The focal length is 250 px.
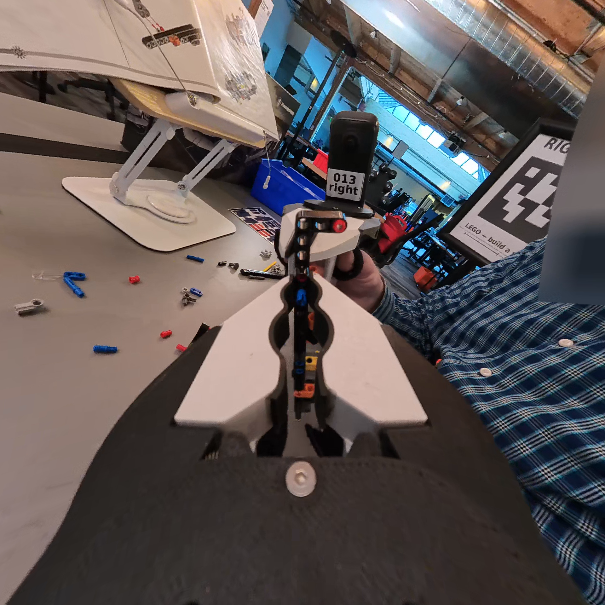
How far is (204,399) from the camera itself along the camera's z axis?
0.068 meters

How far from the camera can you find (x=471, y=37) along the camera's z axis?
281.9 cm

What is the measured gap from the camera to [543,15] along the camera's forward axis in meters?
2.791

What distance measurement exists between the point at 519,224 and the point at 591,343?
1.533 feet

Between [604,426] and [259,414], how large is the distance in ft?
0.942

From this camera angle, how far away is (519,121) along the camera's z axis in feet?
11.063

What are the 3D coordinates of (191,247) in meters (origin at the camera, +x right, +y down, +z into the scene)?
(-0.171, -0.084, 0.389)

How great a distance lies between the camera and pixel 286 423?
25.5cm

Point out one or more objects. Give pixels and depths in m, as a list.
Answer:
- instruction booklet [130,42]: 0.214 m
- red pin [338,226]: 0.131 m
- black lego assembly [299,330]: 0.136 m
- grey connector [27,305]: 0.198 m
- white stand [147,213]: 0.386 m

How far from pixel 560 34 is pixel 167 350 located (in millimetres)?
4983

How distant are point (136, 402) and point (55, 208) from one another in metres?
0.363

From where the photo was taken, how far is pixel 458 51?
10.549ft

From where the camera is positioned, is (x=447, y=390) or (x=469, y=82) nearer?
(x=447, y=390)

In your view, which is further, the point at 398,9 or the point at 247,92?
the point at 398,9

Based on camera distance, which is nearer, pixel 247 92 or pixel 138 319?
pixel 138 319

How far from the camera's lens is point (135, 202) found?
38.0cm

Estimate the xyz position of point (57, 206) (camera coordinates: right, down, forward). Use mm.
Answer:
(-291, -113, 301)

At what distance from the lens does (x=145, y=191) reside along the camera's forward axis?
0.419 meters
